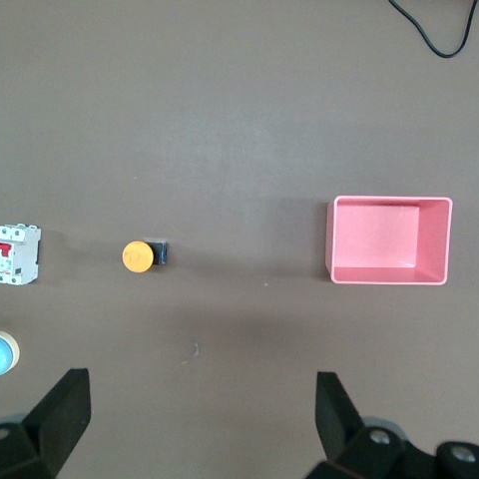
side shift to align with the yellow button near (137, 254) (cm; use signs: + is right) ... -10.2
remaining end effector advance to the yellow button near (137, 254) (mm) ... 310
